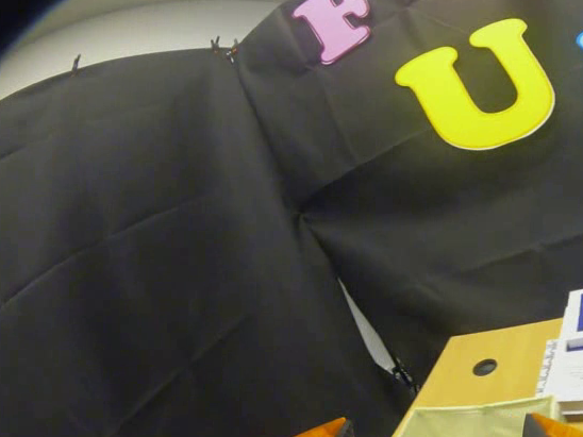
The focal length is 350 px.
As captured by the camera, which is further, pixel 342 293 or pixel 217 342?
pixel 342 293

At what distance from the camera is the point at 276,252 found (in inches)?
39.33

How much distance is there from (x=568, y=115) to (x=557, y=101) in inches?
1.62

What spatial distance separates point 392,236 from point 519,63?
0.603m

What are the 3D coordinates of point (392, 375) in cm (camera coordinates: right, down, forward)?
(31.1, 60.8, 103.2)

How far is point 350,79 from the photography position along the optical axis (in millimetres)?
882

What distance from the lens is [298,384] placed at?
0.859 m

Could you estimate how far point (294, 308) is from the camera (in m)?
0.959

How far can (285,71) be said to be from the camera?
1033 mm

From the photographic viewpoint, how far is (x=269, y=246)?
3.273 feet

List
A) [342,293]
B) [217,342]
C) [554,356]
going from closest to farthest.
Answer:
[554,356], [217,342], [342,293]

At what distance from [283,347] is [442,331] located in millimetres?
457

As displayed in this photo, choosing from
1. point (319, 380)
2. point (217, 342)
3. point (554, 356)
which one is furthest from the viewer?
point (319, 380)

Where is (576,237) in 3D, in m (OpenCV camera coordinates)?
(0.595, 0.021, 0.565)

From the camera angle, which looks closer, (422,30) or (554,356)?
(554,356)

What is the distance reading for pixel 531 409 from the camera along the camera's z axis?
237 millimetres

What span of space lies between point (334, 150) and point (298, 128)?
16.3cm

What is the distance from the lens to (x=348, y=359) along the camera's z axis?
0.971m

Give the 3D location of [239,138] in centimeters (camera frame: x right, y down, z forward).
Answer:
(-17.7, -28.2, 106.7)

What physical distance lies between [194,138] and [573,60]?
3.122ft

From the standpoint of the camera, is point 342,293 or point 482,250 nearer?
point 482,250

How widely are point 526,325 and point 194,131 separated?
1.050 metres

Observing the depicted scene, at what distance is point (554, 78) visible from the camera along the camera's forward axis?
52.5 centimetres
